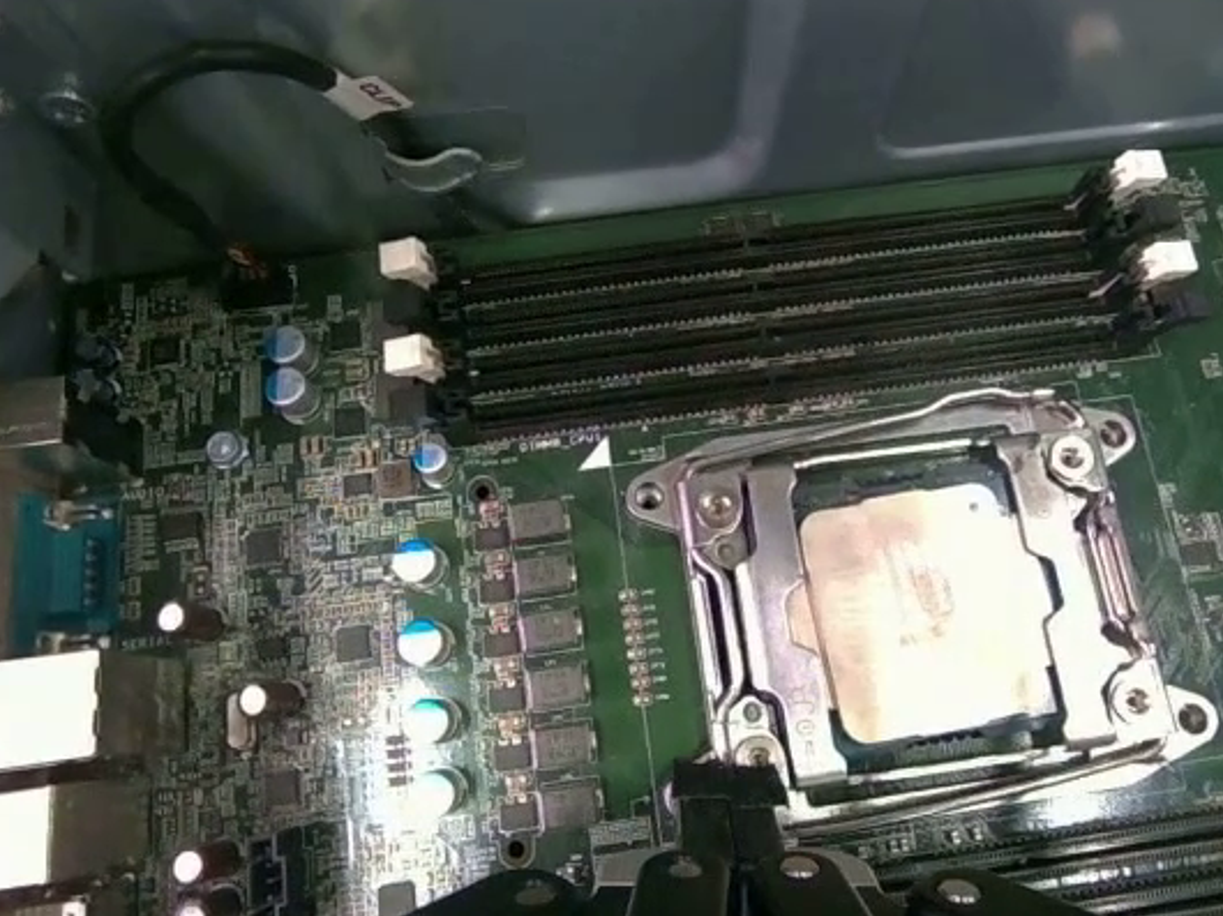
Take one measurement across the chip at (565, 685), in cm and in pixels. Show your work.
Physical size ≈ 1.0 cm
Edges: (530, 691), (587, 683)
Size in pixels = √((587 - 530)² + (691 - 683)²) = 58 px
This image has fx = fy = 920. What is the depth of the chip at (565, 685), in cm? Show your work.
Distance from the camera = focal length × physical size / size in pixels = 920 × 1.0 / 58 = 15.9 cm
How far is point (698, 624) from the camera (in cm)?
17.1
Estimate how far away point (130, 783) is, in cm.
15.9
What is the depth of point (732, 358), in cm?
18.9
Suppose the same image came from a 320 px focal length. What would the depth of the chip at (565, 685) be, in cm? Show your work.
Distance from the camera = focal length × physical size / size in pixels = 320 × 1.0 / 58 = 5.5 cm
